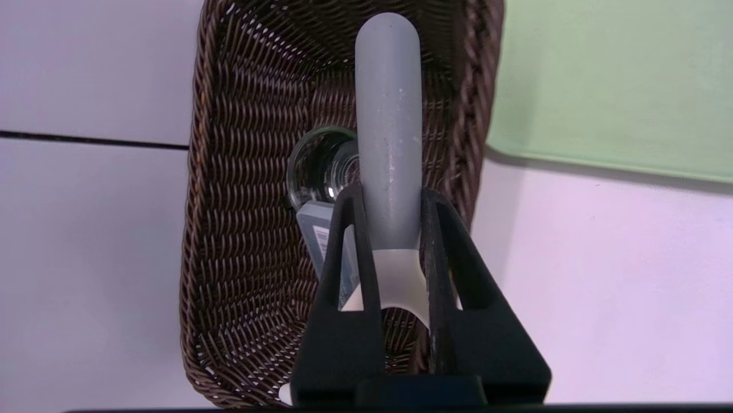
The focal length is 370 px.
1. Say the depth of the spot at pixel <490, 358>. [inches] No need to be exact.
3 inches
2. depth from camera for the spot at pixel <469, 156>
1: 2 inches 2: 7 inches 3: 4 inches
2: 7 inches
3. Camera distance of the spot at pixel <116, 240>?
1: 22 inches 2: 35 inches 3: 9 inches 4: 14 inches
3: 9 inches
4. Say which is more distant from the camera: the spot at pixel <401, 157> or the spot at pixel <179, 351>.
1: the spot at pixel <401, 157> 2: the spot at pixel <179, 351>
2: the spot at pixel <179, 351>
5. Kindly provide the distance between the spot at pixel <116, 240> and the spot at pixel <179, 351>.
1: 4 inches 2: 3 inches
1: 4 inches
